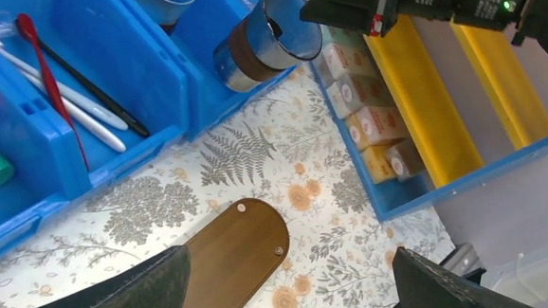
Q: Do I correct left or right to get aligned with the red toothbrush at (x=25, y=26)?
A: left
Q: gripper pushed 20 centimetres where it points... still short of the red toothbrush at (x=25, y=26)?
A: yes
